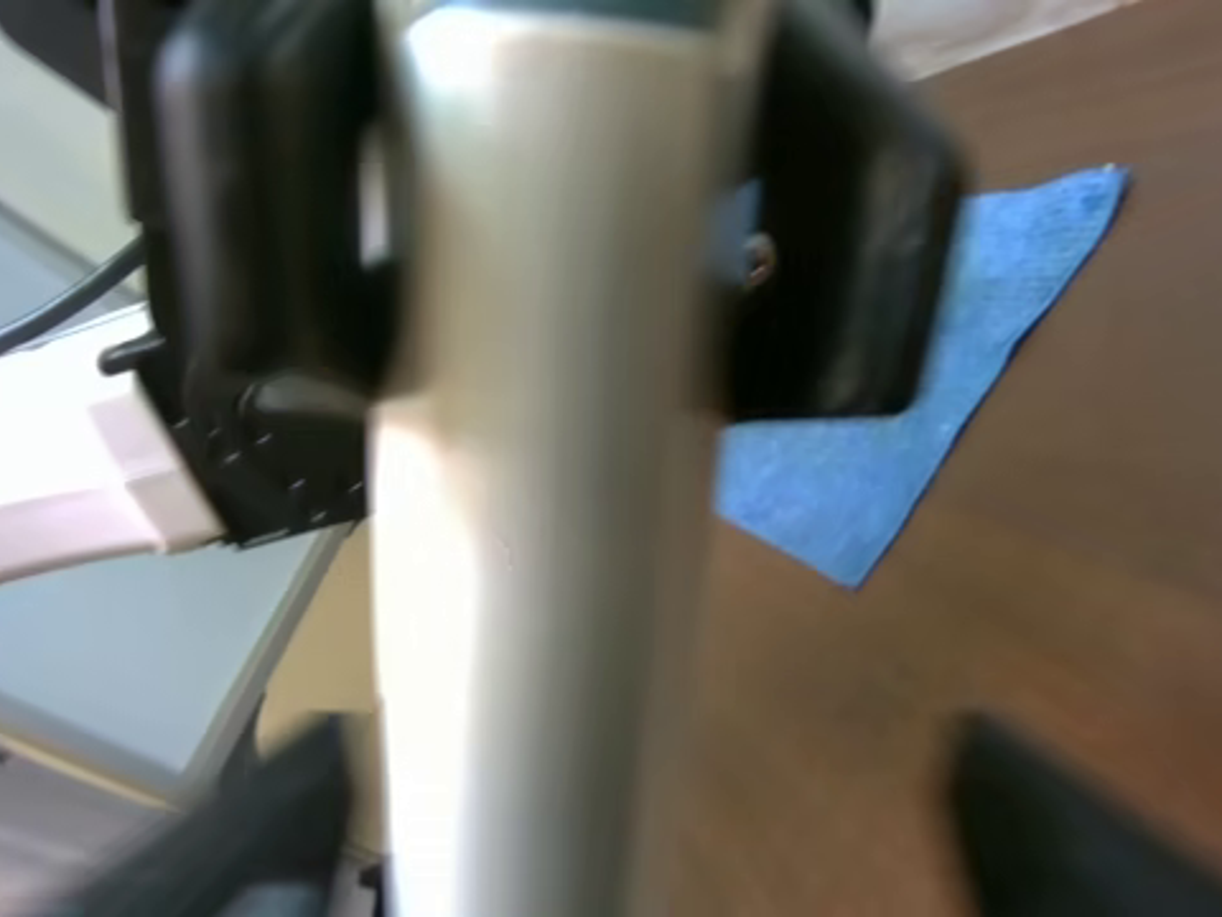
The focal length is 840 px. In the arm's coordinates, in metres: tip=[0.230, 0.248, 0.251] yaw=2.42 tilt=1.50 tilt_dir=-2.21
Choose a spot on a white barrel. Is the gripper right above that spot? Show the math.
White barrel: at (540, 510)
Going straight down, the gripper lands: below the image
Offset right in the image: about 0.023 m
Offset up in the image: about -0.005 m, after correcting for the viewing angle (in raw pixels, the point is above the landing spot)
Image right, in the arm's axes = (cos(yaw), sin(yaw)) = (cos(2.42), sin(2.42)) = (-0.751, 0.661)
Image up, in the arm's axes = (-sin(yaw), cos(yaw)) = (-0.661, -0.751)
Move = offset right * image right + offset up * image up = 0.023 * (-0.751, 0.661) + (-0.005) * (-0.661, -0.751) = (-0.014, 0.019) m
Goal = tip + move = (0.230, 0.248) + (-0.014, 0.019) = (0.216, 0.267) m
Length of the move = sqrt((-0.014)^2 + 0.019^2) = 0.024 m
Lined up (within 0.02 m)? 0.024 >= 0.02, so no
